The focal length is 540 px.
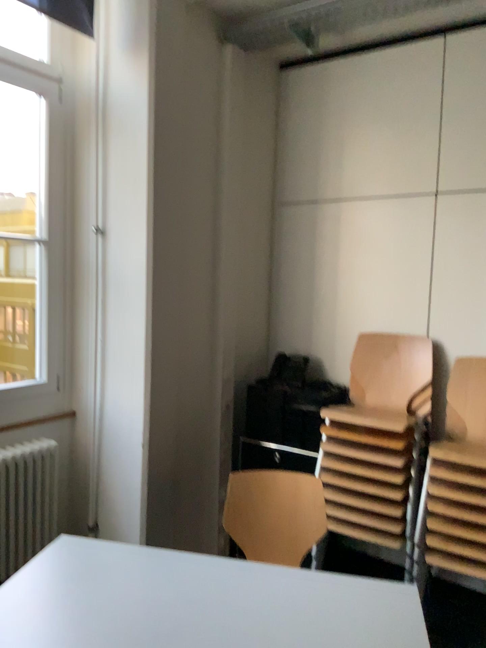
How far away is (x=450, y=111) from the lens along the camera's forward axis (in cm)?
282

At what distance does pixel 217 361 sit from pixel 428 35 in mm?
2102

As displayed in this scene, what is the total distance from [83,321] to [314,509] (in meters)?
1.51

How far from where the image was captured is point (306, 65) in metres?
3.31

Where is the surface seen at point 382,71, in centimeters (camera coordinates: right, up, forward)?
(79, 139, 304)

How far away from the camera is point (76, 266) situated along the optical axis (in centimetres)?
283

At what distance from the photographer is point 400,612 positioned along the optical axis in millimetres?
1517

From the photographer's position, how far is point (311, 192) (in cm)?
333

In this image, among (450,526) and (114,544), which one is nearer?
(114,544)

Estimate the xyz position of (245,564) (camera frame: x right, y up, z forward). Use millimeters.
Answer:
(12, -813, 1770)

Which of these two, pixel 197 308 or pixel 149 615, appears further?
pixel 197 308

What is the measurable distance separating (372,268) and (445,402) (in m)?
0.84

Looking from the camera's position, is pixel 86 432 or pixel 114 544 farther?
pixel 86 432

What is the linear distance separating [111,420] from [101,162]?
1.35m

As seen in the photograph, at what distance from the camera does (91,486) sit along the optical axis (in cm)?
294

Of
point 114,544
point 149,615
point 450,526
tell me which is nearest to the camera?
point 149,615

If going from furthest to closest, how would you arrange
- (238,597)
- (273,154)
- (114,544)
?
(273,154) → (114,544) → (238,597)

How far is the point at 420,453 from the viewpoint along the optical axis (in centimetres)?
256

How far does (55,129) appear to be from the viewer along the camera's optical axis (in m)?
2.77

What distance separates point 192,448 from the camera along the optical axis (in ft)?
9.82

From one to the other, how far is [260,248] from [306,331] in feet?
1.97

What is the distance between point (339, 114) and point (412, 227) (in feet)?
2.74

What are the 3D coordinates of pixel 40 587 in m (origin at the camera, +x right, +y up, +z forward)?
(-0.60, -0.80, 1.60)
